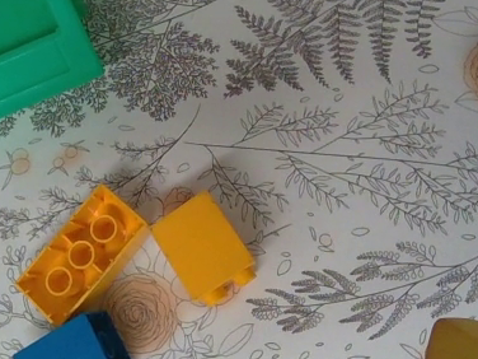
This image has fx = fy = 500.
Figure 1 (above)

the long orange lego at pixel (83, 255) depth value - 0.242 m
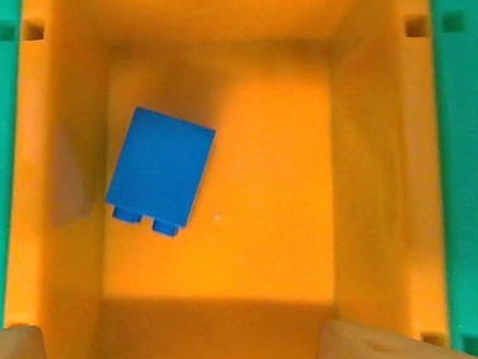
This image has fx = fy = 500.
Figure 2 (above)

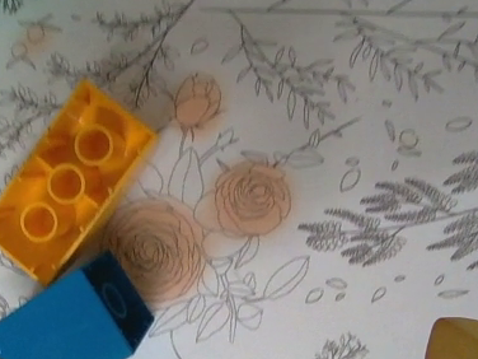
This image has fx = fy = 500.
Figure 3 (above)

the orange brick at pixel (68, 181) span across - 0.033 m
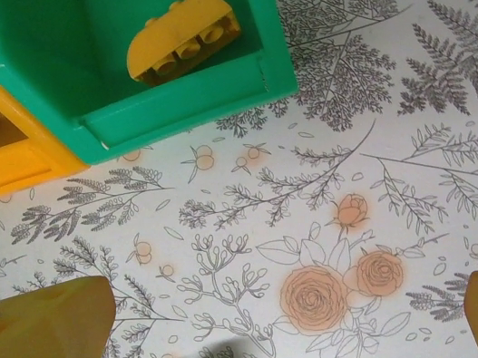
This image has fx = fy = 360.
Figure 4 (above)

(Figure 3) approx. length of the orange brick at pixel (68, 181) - 0.063 m
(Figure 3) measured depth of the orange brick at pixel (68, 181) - 0.168 m
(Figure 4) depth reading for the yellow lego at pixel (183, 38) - 0.184 m
